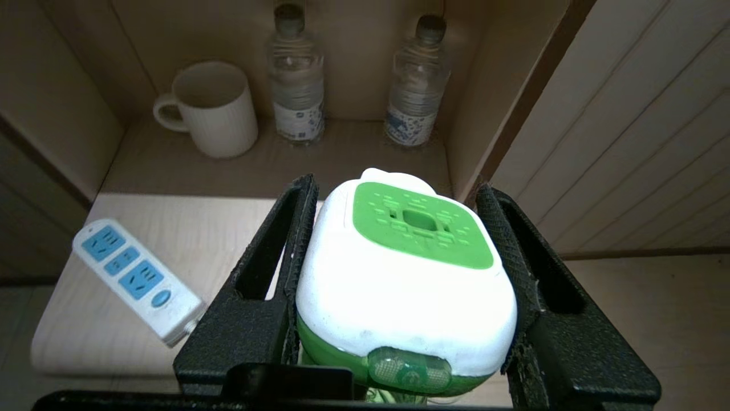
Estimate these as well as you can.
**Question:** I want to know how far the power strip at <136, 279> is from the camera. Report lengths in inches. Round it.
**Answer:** The depth is 16 inches.

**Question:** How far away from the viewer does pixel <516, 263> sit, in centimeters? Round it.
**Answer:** 9 centimeters.

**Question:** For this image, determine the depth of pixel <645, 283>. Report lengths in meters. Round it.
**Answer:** The camera is 1.28 meters from pixel <645, 283>.

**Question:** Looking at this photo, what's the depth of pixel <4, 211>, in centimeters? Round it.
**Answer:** The camera is 71 centimeters from pixel <4, 211>.

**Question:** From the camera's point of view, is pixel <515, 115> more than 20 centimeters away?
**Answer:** Yes

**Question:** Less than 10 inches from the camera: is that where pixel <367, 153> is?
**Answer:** No

